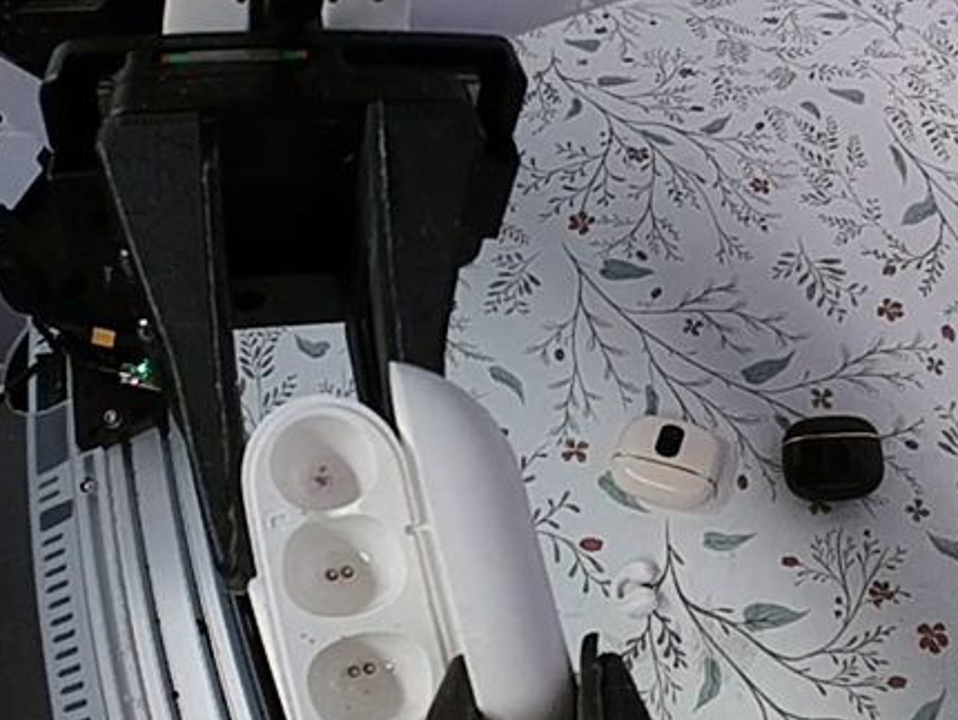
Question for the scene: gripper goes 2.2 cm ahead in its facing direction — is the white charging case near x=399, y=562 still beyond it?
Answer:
No
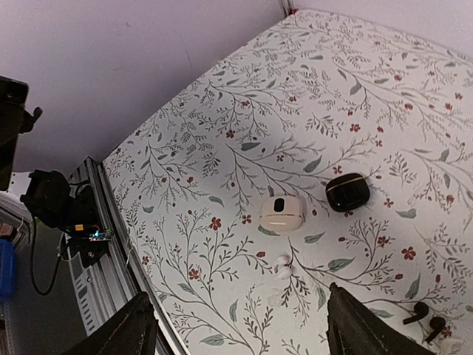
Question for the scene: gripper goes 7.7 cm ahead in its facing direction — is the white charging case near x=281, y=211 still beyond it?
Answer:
Yes
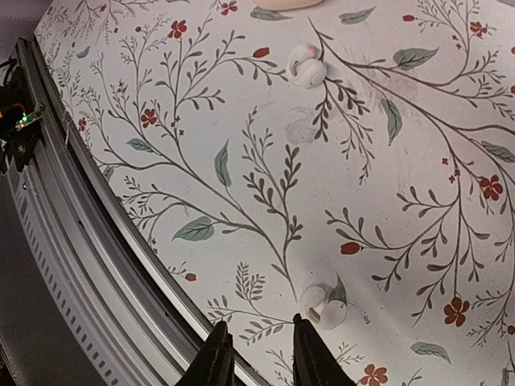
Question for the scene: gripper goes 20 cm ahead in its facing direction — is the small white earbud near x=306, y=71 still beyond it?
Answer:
No
